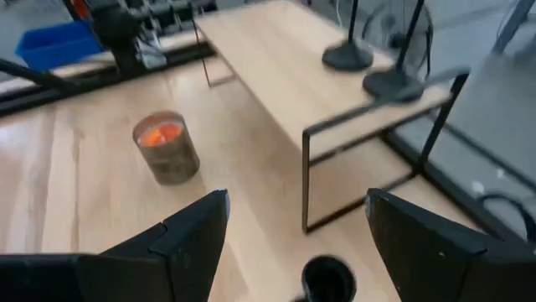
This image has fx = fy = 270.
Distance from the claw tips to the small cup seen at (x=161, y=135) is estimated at 349 mm.
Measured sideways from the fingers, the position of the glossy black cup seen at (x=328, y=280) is 28 mm right.
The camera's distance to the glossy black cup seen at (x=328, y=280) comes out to 176 mm.
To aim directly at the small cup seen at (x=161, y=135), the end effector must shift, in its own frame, down.
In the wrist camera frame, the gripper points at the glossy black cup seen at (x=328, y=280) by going down.
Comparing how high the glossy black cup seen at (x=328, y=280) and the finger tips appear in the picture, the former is lower.
